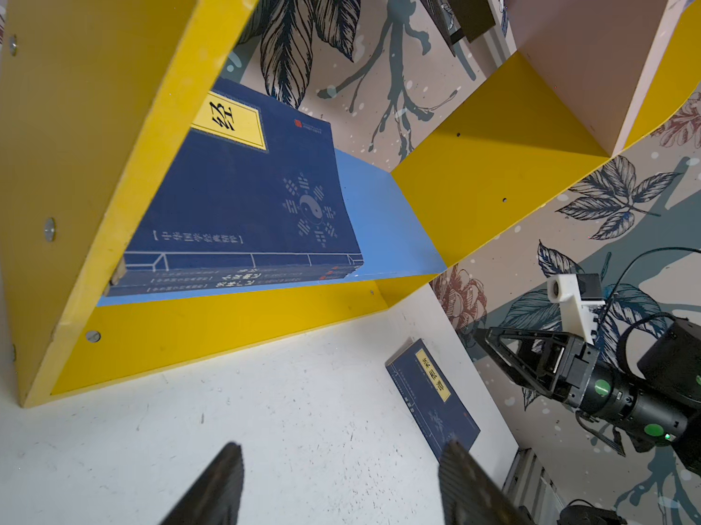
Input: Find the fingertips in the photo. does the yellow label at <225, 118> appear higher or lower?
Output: In the photo, the yellow label at <225, 118> appears higher than the fingertips.
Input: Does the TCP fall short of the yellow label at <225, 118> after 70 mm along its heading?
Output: yes
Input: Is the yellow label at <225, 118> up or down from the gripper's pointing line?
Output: To aim directly at the yellow label at <225, 118>, the end effector must shift, in its own frame, up.
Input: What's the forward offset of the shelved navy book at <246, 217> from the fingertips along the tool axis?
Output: Roughly 124 mm ahead of the tips.
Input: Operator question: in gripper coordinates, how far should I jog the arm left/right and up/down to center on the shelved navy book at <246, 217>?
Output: The gripper should go 54 mm left and 31 mm up.
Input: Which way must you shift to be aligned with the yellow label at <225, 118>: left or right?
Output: left
